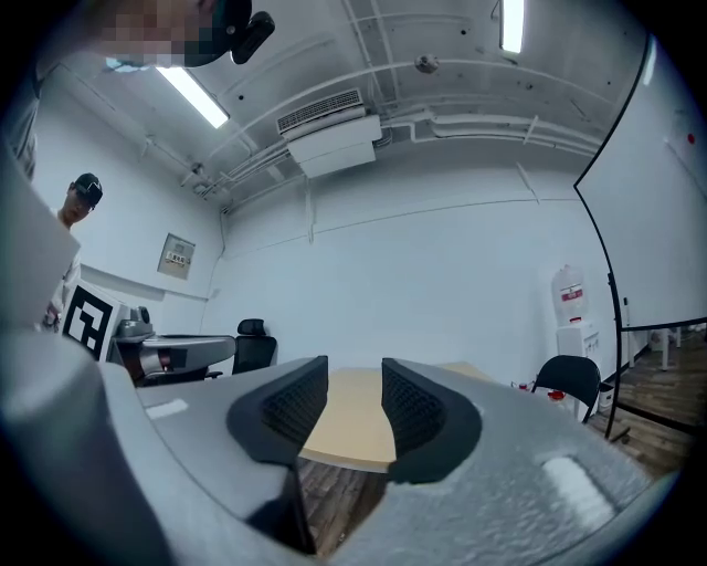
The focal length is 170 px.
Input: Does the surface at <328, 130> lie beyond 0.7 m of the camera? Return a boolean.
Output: true
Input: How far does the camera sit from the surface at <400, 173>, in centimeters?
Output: around 160.8 cm
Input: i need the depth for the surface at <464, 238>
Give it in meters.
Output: around 1.252 m
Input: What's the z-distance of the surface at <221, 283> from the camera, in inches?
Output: around 80.7 in
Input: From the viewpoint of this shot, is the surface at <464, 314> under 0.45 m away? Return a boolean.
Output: false
